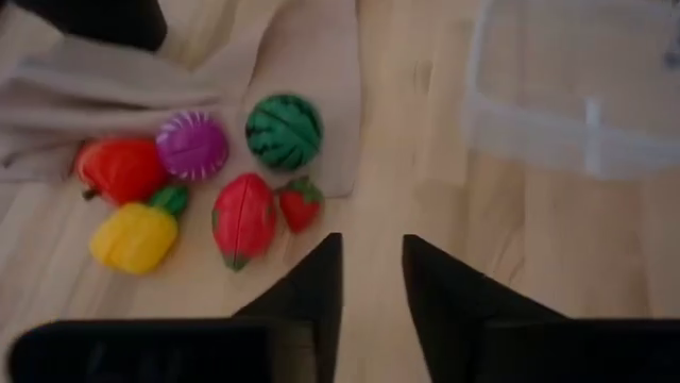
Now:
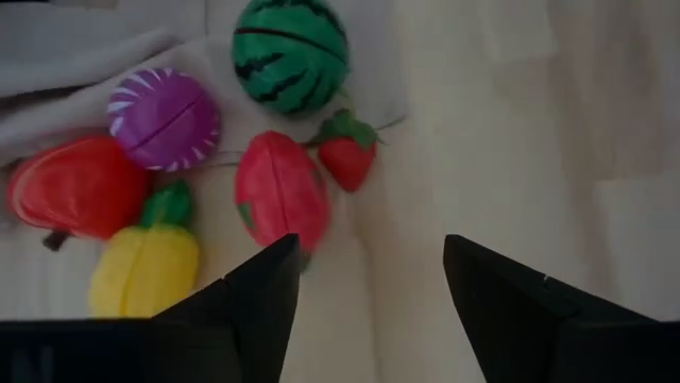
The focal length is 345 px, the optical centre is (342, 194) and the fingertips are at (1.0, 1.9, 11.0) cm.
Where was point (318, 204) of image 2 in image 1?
[263, 229]
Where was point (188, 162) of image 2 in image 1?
[194, 175]
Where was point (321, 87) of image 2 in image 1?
[292, 156]
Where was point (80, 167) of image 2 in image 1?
[127, 155]
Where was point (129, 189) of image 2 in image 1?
[150, 179]
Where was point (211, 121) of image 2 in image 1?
[220, 155]
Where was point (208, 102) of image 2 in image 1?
[224, 144]
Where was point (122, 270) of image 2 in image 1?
[122, 226]
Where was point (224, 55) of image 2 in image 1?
[244, 119]
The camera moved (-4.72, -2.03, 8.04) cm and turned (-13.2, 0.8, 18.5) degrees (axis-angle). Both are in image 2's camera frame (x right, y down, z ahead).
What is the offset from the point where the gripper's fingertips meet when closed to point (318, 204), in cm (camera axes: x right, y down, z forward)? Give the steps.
Same point in image 1: (263, 229)
Lens distortion: small
Without the rotation = (263, 229) rotated by (13.2, -0.8, -18.5) degrees = (261, 175)
Parallax in x = 261 - 318 = -57 px
Pixels from centre = 261 - 342 = -81 px
Depth = (focal length · move right - pixels from centre · move ahead) / parallax = (345 · (-4.72) - (-81) · 8.04) / (-57) = (-1628.4 - (-651.24)) / (-57) = -977.16 / (-57) = 17.1 cm
Right of the camera = (x - centre x) · depth / focal length = (318 - 342) · 17.1 / 345 = -1.2 cm
Down from the camera = (y - centre y) · depth / focal length = (204 - 194) · 17.1 / 345 = 0.5 cm
Offset = (right, down, depth) - fingertips = (-1.2, 0.5, 17.1) - (1.0, 1.9, 11.0) = (-2.2, -1.4, 6.1) cm
Would closing now pinch that exact spot? no
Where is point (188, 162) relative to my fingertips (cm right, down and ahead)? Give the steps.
Same point in image 1: (194, 175)
Lens distortion: small
Without the rotation = (194, 175) rotated by (13.2, -0.8, -18.5) degrees = (173, 145)
Parallax in y = 145 - 162 = -17 px
Pixels from centre = 145 - 194 = -49 px
Depth = (focal length · move down - pixels from centre · move ahead) / parallax = (345 · (-2.03) - (-49) · 8.04) / (-17) = (-700.35 - (-393.96)) / (-17) = -306.39 / (-17) = 18.0 cm
Right of the camera = (x - centre x) · depth / focal length = (188 - 342) · 18.0 / 345 = -8.0 cm
Down from the camera = (y - centre y) · depth / focal length = (162 - 194) · 18.0 / 345 = -1.7 cm
Offset = (right, down, depth) - fingertips = (-8.0, -1.7, 18.0) - (1.0, 1.9, 11.0) = (-9.0, -3.6, 7.0) cm
Would closing now pinch that exact spot? no
